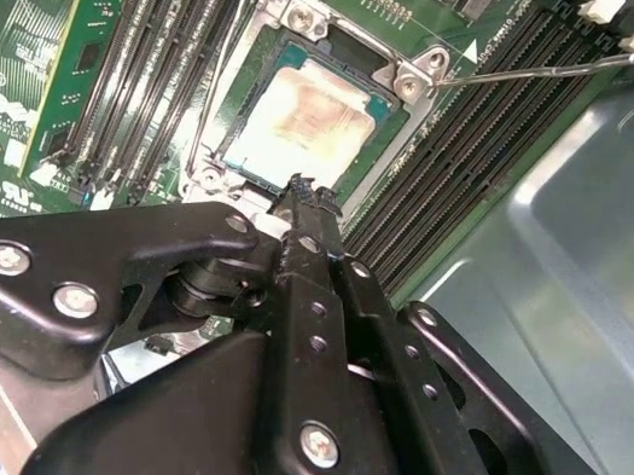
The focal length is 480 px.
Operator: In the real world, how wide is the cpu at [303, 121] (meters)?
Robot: 0.044 meters wide.
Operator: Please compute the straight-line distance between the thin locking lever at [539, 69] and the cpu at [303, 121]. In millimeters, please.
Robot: ~86 millimeters
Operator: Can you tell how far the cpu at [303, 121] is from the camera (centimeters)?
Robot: Estimated at 17.9 centimeters.
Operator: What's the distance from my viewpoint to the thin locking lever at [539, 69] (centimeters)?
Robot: Depth: 17.0 centimeters.
